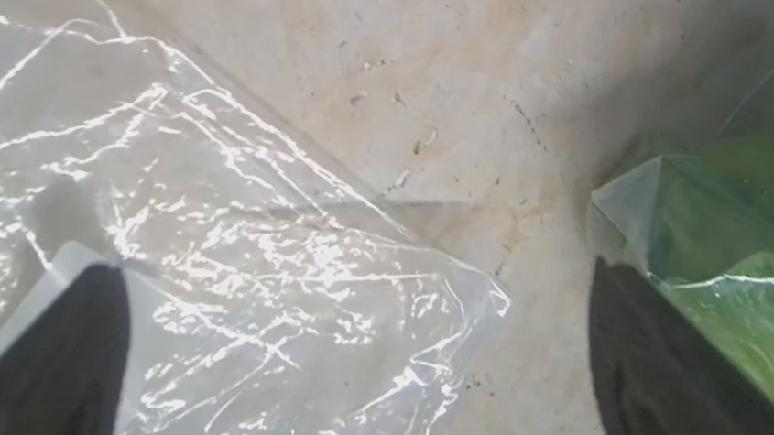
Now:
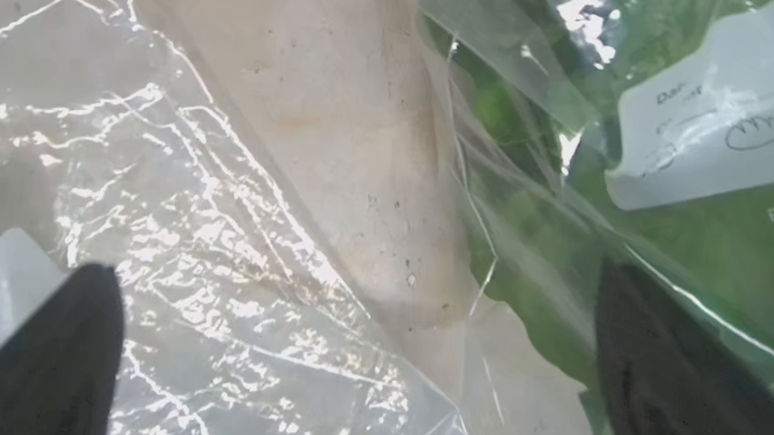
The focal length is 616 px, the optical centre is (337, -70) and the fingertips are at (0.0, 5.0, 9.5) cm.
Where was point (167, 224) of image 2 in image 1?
[200, 199]
